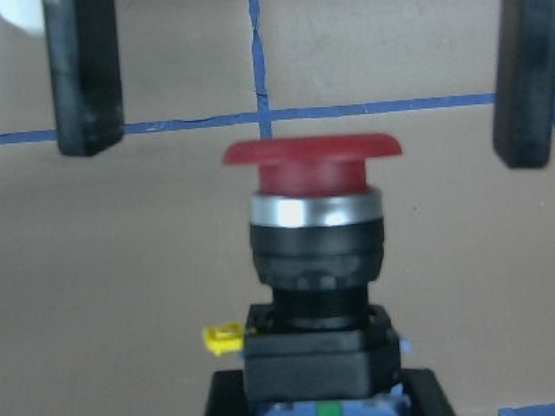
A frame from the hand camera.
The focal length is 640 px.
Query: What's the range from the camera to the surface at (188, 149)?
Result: Approximately 0.520 m.
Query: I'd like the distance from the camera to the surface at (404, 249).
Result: Approximately 0.485 m.
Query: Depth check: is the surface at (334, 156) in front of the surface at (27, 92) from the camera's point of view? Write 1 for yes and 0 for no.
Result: 1
